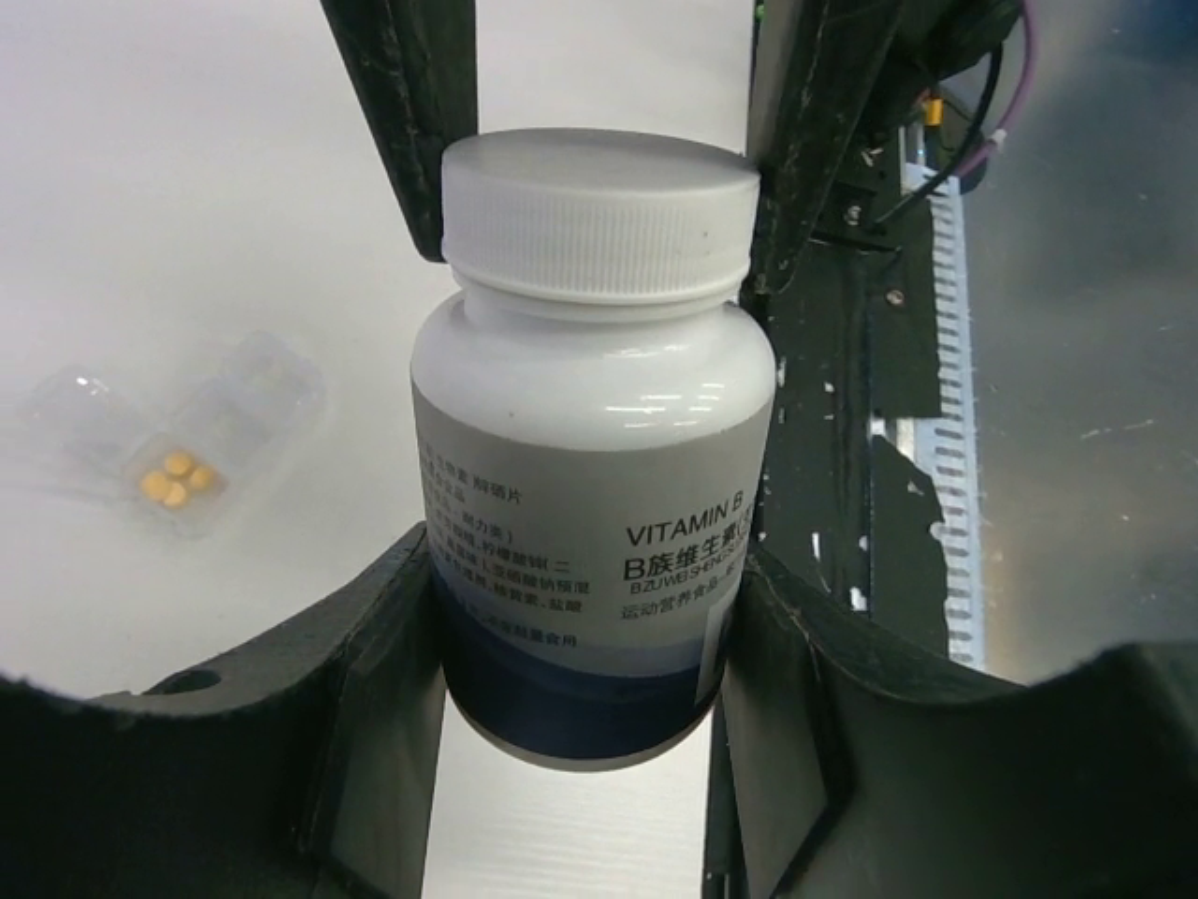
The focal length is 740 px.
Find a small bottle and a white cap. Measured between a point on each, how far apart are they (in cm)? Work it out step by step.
Small bottle: at (592, 383), depth ~ 8.4 cm
White cap: at (558, 214), depth ~ 7.7 cm
Difference in the image plane ~ 1.7 cm
Depth difference = 8.4 - 7.7 = 0.7 cm
Distance = sqrt(difference in the image plane**2 + depth difference**2) = sqrt(1.7**2 + 0.7**2) = 1.8 cm
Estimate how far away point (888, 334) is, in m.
0.417
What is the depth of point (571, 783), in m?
0.315
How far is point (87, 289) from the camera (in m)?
0.327
